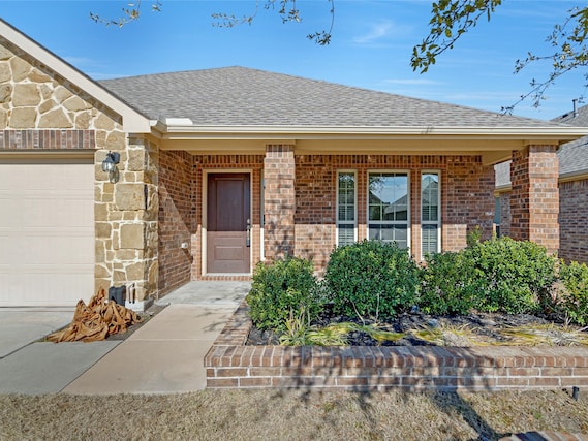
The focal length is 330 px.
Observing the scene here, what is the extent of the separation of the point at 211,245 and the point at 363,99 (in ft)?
15.2

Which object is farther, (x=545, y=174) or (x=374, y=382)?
(x=545, y=174)

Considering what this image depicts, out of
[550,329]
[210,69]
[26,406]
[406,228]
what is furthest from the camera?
[210,69]

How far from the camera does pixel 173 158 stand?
20.4 feet

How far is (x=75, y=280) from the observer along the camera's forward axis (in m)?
5.29

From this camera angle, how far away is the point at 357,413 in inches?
96.0

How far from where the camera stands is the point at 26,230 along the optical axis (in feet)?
17.3

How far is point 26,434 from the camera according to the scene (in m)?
2.33

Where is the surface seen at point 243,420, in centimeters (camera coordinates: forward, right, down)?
(239, -37, 146)

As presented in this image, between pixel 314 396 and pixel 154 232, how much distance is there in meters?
3.92

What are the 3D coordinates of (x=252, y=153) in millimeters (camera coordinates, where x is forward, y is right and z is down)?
(6610, -826, -1357)

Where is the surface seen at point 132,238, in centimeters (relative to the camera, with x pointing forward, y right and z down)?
(505, -244, 27)

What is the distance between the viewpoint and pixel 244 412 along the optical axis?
248 cm

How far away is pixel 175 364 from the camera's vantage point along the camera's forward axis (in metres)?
3.28

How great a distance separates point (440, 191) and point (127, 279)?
20.9 ft

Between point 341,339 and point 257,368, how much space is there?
3.01ft

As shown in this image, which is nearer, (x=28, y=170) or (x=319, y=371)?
(x=319, y=371)

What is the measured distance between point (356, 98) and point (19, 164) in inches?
246

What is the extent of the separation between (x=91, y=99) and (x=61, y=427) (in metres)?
4.41

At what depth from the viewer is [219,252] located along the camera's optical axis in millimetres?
7357

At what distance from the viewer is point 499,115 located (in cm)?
590

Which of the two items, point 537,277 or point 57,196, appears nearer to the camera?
point 537,277

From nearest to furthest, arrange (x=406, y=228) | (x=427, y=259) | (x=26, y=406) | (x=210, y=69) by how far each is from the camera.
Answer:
(x=26, y=406) < (x=427, y=259) < (x=406, y=228) < (x=210, y=69)
